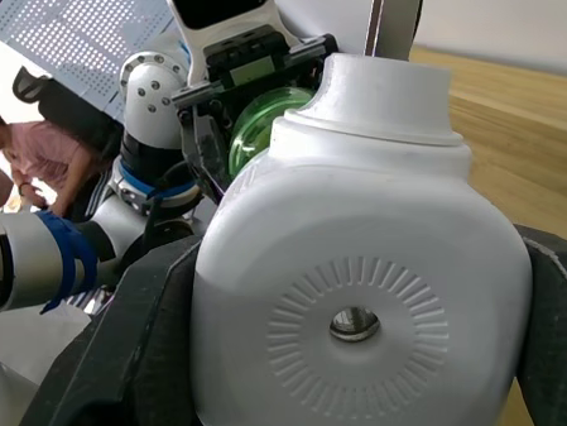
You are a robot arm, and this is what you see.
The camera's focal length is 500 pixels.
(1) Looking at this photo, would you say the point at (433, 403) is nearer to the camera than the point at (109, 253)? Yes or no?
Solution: yes
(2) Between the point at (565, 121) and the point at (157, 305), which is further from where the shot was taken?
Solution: point at (565, 121)
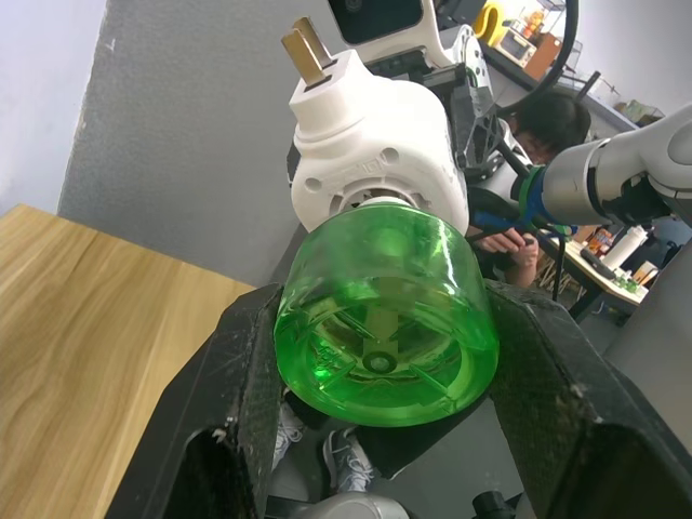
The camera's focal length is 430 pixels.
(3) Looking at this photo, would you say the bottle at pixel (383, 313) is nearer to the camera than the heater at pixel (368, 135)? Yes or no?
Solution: yes
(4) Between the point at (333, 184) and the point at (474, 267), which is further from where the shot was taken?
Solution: point at (333, 184)
